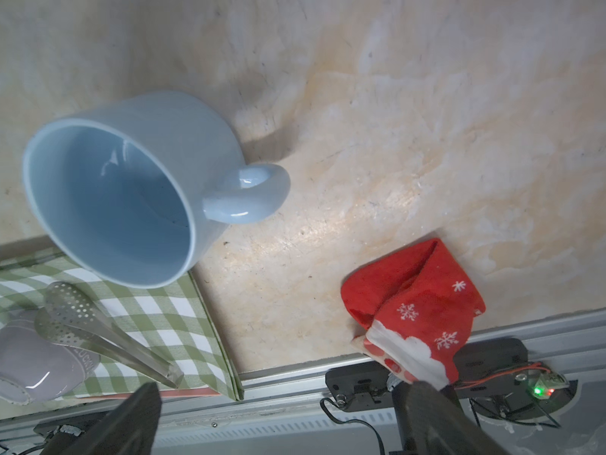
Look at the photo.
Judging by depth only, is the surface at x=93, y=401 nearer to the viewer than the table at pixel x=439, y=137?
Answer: Nope.
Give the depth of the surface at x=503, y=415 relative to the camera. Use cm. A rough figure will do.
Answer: 30
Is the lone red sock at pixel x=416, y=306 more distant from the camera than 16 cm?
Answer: Yep.
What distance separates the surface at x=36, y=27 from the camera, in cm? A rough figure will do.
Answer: 16
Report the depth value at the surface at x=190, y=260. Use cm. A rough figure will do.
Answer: 13
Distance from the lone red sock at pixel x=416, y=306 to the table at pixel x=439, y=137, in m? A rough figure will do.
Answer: 0.12
